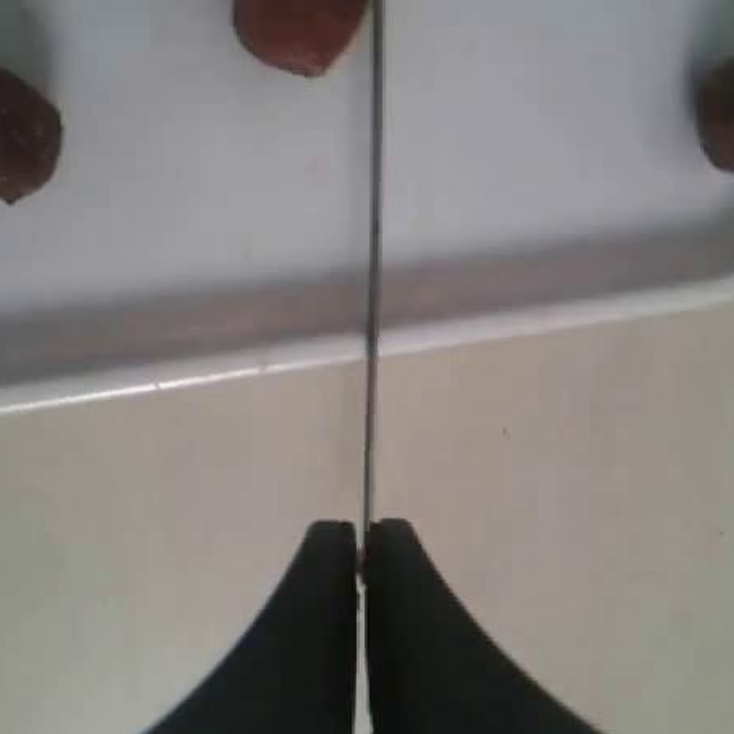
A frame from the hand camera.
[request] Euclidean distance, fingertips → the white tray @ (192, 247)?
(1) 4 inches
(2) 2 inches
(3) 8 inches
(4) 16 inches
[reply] (1)
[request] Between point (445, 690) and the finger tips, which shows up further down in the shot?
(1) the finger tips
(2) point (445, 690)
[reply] (2)
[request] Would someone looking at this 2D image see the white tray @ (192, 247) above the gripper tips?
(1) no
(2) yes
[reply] (2)
